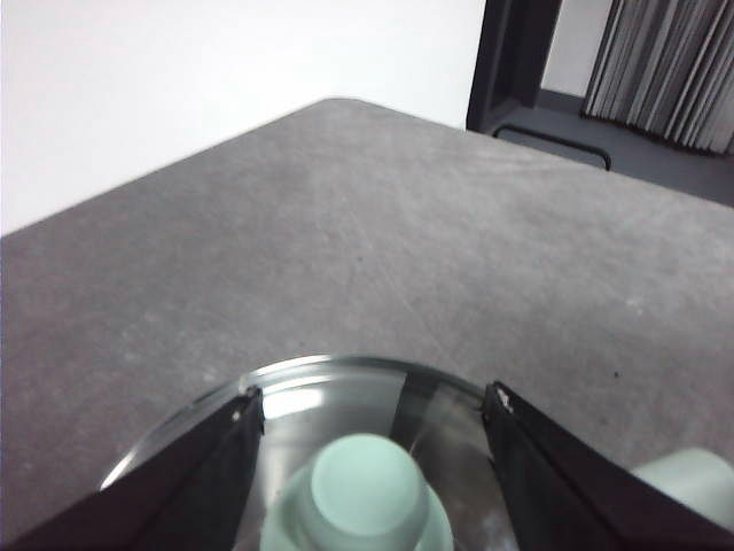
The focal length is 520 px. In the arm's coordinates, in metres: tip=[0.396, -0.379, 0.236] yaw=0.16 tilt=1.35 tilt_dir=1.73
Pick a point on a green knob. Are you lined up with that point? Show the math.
Green knob: pixel (367, 494)
Spot straight below the gripper: (379, 441)
Gap right in the image ≈ -0.003 m
Gap up in the image ≈ -0.014 m
Image right, in the arm's axes = (cos(yaw), sin(yaw)) = (cos(0.16), sin(0.16)) = (0.987, 0.159)
Image up, in the arm's axes = (-sin(yaw), cos(yaw)) = (-0.159, 0.987)
Move = gap right × image right + gap up × image up = -0.003 × (0.987, 0.159) + (-0.014) × (-0.159, 0.987) = (-0.001, -0.014) m
Target = tip + move = (0.396, -0.379) + (-0.001, -0.014) = (0.395, -0.393) m
Length of the move = √((-0.001)² + (-0.014)²) = 0.014 m
Lined up (within 0.02 m)? 0.014 < 0.02, so yes
